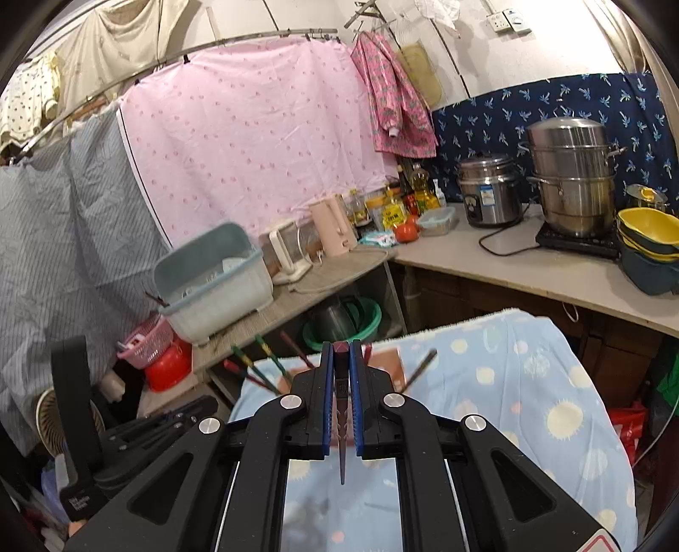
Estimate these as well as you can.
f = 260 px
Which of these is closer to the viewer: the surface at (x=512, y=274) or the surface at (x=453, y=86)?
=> The surface at (x=512, y=274)
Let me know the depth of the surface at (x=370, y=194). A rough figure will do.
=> 131 centimetres
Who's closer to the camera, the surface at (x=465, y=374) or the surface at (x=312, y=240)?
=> The surface at (x=465, y=374)
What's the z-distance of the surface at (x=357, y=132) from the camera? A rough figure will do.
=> 121 centimetres
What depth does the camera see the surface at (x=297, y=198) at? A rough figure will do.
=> 112 centimetres
